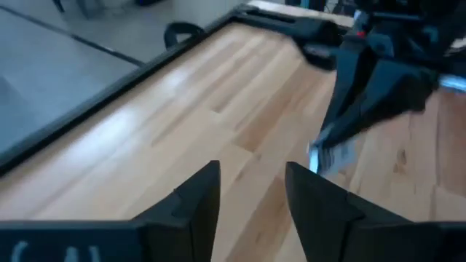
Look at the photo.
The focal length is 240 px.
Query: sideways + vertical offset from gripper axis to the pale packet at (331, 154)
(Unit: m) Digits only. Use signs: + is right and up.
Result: [0.068, -0.026]
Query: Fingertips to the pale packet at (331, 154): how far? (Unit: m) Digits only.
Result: 0.107
